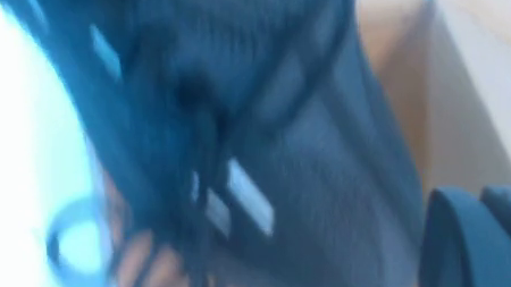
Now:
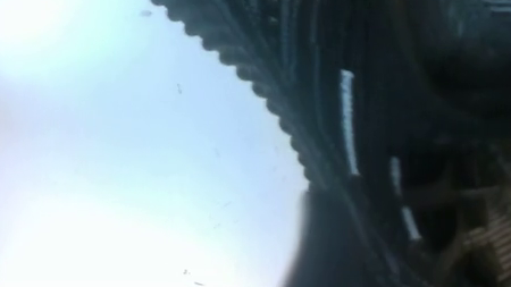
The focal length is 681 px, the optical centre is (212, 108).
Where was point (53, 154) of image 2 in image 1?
out of view
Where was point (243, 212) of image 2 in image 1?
out of view
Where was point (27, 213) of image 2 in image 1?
out of view
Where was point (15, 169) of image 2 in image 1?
out of view
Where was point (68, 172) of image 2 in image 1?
out of view
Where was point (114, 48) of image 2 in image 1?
out of view
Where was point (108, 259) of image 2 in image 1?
out of view
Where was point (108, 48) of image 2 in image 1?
out of view
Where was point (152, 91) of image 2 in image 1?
out of view
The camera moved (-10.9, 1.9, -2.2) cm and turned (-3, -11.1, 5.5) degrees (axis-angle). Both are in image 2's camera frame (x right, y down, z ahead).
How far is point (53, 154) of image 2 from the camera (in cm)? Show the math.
In image 1: out of view, so can't triangulate
Depth: about 49.2 cm
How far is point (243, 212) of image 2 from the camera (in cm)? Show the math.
In image 1: out of view, so can't triangulate
Depth: about 45.9 cm
